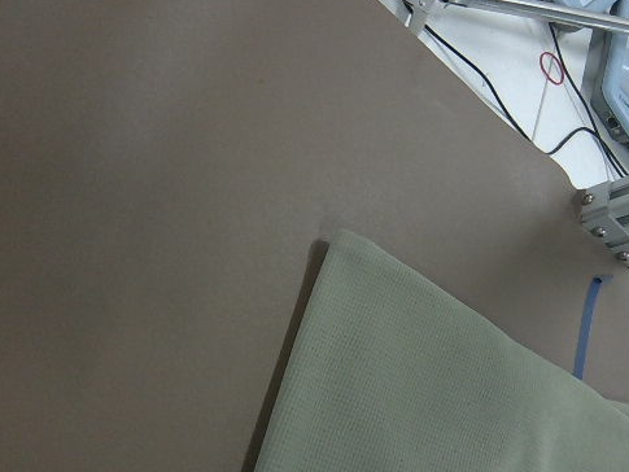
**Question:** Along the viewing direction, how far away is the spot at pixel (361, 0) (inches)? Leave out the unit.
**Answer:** 15.0

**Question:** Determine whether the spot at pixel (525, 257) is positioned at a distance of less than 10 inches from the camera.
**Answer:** No

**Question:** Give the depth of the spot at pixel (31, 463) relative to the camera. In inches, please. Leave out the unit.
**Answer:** 8.3

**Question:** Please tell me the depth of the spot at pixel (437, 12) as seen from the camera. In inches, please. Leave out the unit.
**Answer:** 23.8

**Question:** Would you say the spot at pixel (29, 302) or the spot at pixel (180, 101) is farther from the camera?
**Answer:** spot at pixel (180, 101)

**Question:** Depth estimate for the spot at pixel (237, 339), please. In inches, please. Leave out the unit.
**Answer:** 10.5

